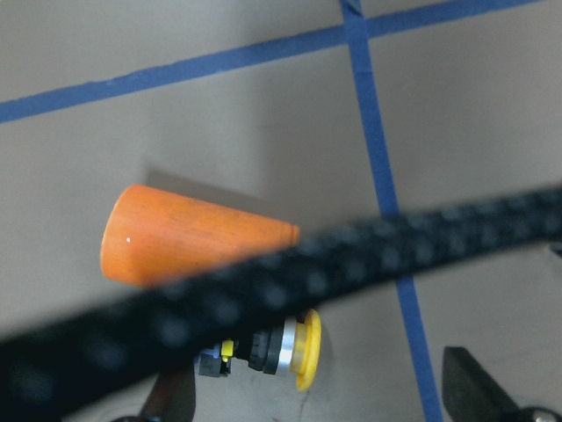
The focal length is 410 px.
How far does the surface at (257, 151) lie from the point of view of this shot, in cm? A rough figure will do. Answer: The camera is 21 cm from the surface at (257, 151).
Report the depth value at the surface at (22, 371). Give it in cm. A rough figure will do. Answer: 16 cm from the camera.
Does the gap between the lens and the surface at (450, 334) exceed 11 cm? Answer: Yes
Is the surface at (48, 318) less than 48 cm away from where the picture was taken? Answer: Yes
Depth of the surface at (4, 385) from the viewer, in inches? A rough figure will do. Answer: Looks like 6 in.
